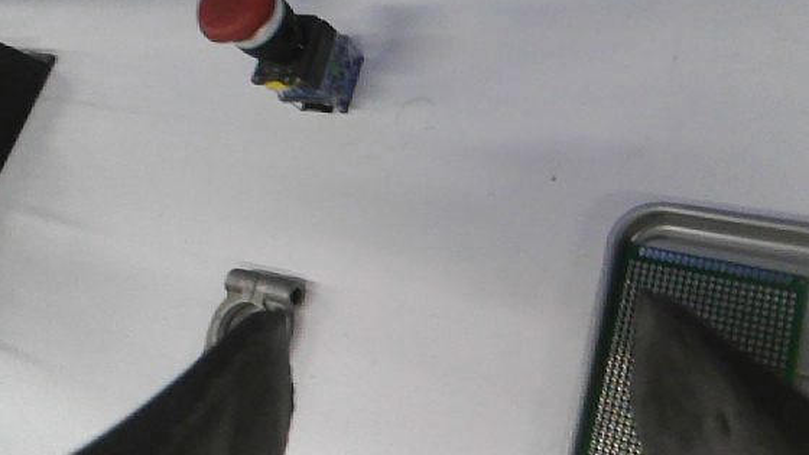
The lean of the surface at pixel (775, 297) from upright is 89°.
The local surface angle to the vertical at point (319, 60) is 2°.
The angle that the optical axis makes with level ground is 57°.
